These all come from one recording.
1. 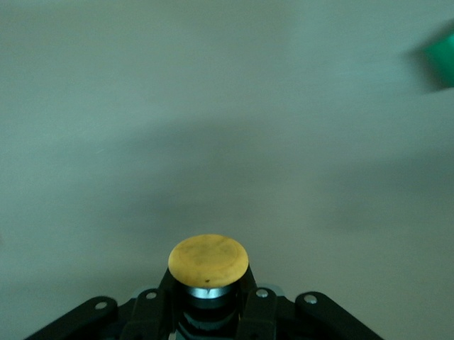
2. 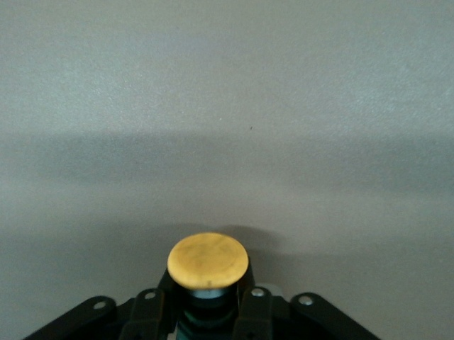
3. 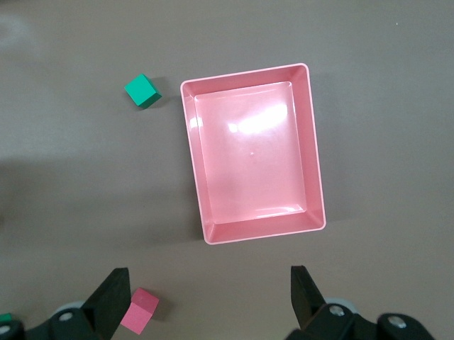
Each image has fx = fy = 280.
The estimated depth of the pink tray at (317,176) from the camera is 0.525 m.
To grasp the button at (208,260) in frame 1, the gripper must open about 0.040 m.
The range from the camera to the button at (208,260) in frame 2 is 0.133 m.
